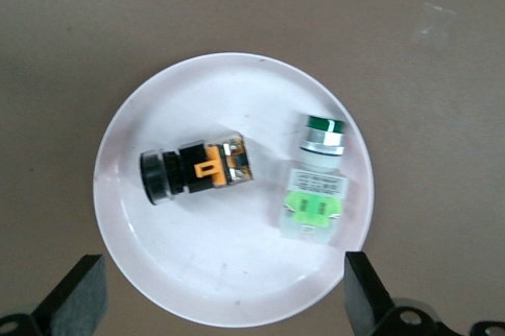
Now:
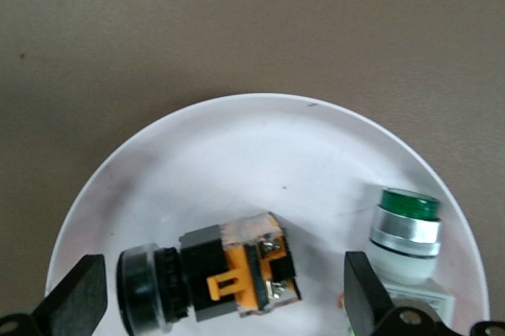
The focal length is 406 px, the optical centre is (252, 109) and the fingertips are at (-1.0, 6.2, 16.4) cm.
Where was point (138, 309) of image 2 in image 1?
[154, 184]
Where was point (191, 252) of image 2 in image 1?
[185, 151]
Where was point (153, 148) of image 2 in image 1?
[160, 89]
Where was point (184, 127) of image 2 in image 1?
[180, 75]
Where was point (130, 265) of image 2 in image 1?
[148, 160]
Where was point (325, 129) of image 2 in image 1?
[273, 77]
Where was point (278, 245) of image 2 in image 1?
[238, 147]
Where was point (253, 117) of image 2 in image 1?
[226, 69]
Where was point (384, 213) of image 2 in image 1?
[309, 129]
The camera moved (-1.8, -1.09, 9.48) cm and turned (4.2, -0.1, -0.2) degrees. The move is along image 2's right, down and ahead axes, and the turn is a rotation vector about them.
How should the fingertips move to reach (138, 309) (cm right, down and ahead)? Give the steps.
Match in image 1: (154, 184)
Lens distortion: small
Corrected for the turn = (154, 184) rotated by (-4.2, 0.1, 0.2) degrees = (153, 215)
Shift in y = 215 - 309 = -94 px
Pixels from centre = 215 - 109 = 106 px
Depth = (focal length × move down - pixels from centre × move ahead) / shift = (406 × (-1.09) - 106 × 9.48) / (-94) = (-442.54 - 1004.88) / (-94) = -1447.42 / (-94) = 15.4 cm
Right of the camera = (x - centre x) × depth / focal length = (138 - 252) × 15.4 / 406 = -4.3 cm
Down from the camera = (y - centre y) × depth / focal length = (309 - 109) × 15.4 / 406 = 7.6 cm
Offset = (right, down, depth) - fingertips = (-4.3, 7.6, 15.4) - (-1.0, 6.2, 16.4) = (-3.3, 1.4, -1.0) cm
Between the fingers? maybe
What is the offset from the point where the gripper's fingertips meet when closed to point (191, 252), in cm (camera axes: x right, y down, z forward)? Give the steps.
Match in image 1: (185, 151)
Lens distortion: small
Corrected for the turn = (185, 151) rotated by (-4.2, 0.1, 0.2) degrees = (185, 181)
Shift in y = 181 - 252 = -71 px
Pixels from centre = 181 - 109 = 72 px
Depth = (focal length × move down - pixels from centre × move ahead) / shift = (406 × (-1.09) - 72 × 9.48) / (-71) = (-442.54 - 682.56) / (-71) = -1125.1 / (-71) = 15.8 cm
Right of the camera = (x - centre x) × depth / focal length = (191 - 252) × 15.8 / 406 = -2.4 cm
Down from the camera = (y - centre y) × depth / focal length = (252 - 109) × 15.8 / 406 = 5.6 cm
Offset = (right, down, depth) - fingertips = (-2.4, 5.6, 15.8) - (-1.0, 6.2, 16.4) = (-1.4, -0.6, -0.6) cm
Between the fingers? yes
